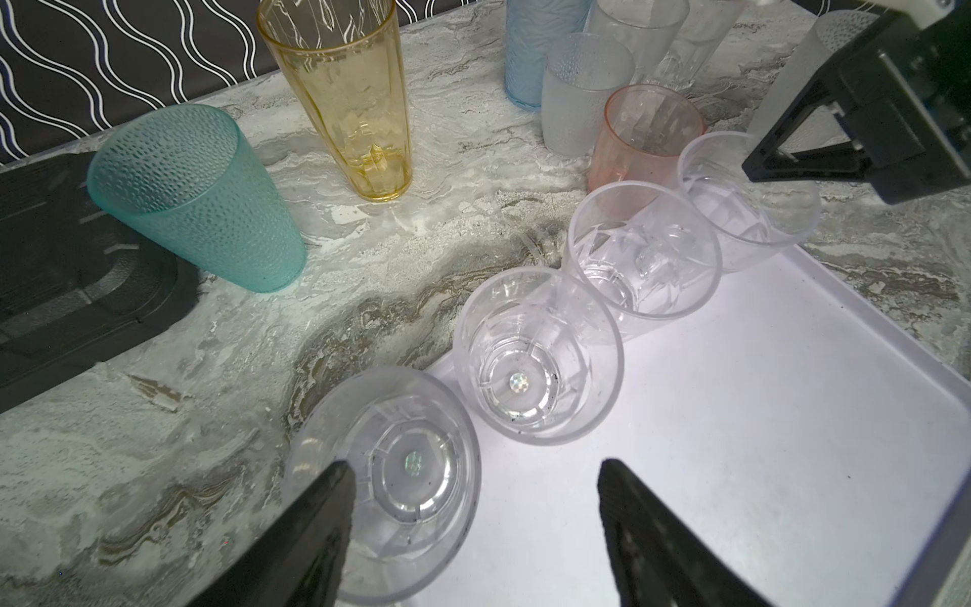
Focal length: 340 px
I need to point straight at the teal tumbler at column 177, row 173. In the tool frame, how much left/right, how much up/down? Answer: 196 millimeters to the left, then 49 millimeters up
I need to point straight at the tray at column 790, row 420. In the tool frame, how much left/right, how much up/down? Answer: 216 millimeters to the right, then 96 millimeters down
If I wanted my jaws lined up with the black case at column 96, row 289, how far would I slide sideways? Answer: 237 millimeters to the left
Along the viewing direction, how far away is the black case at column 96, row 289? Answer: 211 millimeters
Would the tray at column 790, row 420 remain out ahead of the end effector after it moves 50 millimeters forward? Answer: Yes
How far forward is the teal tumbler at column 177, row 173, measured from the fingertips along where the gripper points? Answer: 166 millimeters
